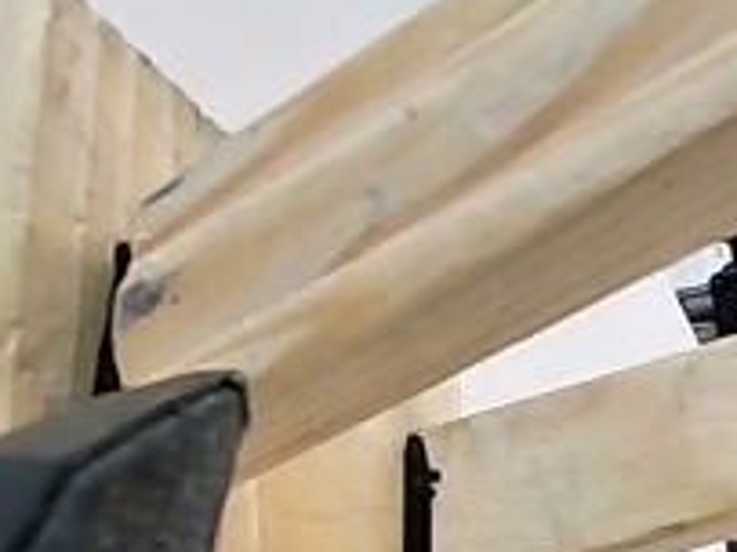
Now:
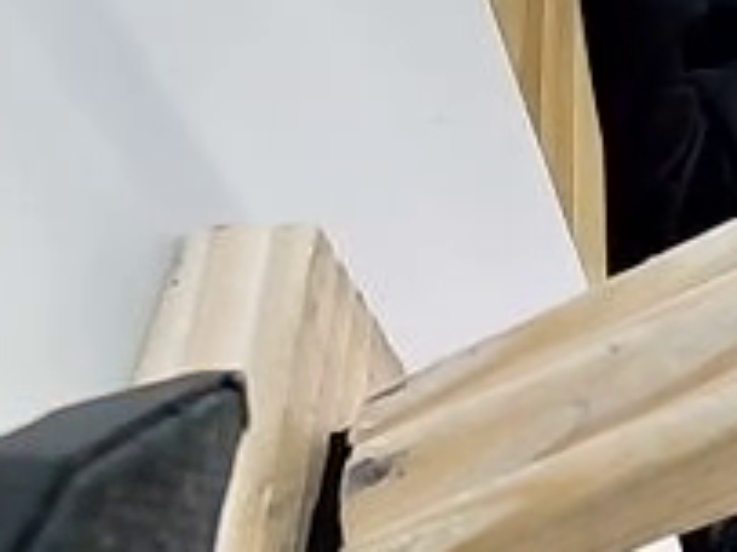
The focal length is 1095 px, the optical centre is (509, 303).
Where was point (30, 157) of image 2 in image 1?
out of view
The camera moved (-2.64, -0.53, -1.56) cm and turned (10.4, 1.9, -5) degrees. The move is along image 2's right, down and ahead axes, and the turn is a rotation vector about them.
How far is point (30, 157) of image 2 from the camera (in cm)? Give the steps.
Same point in image 1: out of view, so can't triangulate
Depth ≈ 17.2 cm
